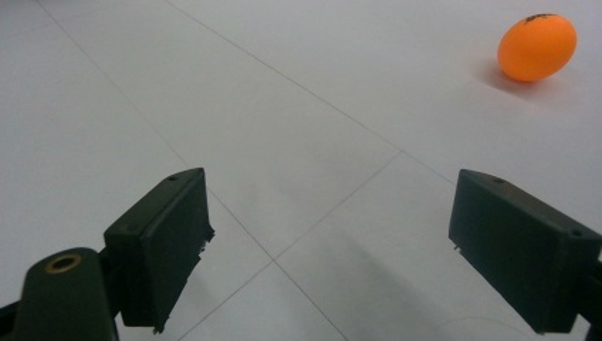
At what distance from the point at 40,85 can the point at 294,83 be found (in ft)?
0.577

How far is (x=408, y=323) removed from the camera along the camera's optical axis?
11.7cm

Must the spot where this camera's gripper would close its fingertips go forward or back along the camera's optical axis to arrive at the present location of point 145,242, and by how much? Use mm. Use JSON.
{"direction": "back", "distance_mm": 50}

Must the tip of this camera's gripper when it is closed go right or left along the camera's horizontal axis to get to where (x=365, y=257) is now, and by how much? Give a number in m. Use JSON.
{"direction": "right", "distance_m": 0.019}

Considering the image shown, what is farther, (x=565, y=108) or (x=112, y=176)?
(x=565, y=108)

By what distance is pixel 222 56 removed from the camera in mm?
234

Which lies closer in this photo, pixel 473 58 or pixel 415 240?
pixel 415 240

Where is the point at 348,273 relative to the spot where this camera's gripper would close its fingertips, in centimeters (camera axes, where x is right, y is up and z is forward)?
(1.1, -3.7, 1.7)

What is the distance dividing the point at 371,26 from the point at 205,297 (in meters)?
0.243

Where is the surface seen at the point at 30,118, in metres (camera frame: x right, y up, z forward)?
(-0.169, 0.032, 0.191)

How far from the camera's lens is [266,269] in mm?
131

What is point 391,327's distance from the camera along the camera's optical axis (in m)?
0.116

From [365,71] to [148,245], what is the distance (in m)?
0.196

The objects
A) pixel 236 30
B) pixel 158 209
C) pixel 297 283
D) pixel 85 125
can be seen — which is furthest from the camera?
pixel 236 30

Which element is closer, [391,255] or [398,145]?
[391,255]

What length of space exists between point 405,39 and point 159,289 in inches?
9.89

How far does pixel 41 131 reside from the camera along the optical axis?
0.604 feet

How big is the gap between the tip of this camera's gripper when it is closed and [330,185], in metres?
0.046

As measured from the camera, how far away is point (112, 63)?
22.9 centimetres

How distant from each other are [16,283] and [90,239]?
0.029 meters

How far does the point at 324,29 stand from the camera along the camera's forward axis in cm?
25.9

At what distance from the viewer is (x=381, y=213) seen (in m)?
0.147

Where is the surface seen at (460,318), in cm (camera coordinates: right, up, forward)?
(6.1, -5.7, 11.7)

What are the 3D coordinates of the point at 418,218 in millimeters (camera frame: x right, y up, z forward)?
(56, -23, 145)

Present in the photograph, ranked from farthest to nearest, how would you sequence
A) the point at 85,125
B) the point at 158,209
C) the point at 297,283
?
the point at 85,125 > the point at 297,283 > the point at 158,209

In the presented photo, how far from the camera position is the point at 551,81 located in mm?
211

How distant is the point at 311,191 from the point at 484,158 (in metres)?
0.098
